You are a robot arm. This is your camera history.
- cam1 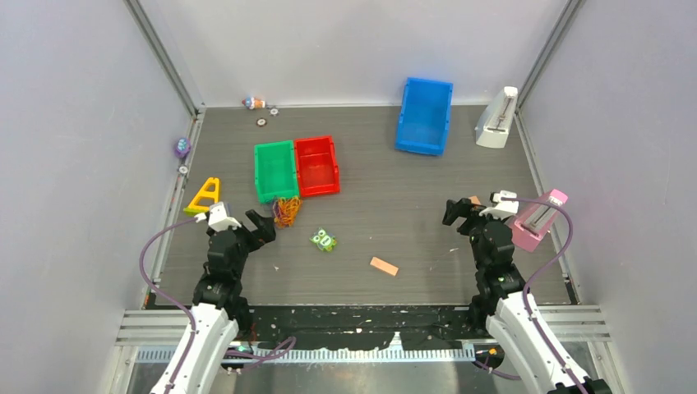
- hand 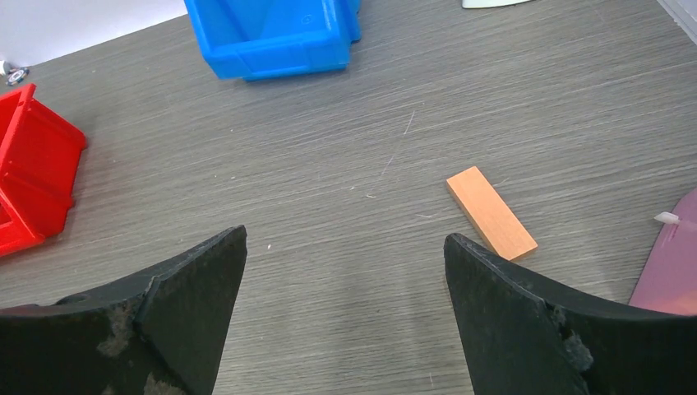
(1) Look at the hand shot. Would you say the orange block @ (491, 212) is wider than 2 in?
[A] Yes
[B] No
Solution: [B]
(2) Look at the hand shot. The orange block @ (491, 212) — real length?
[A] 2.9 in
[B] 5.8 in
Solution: [A]
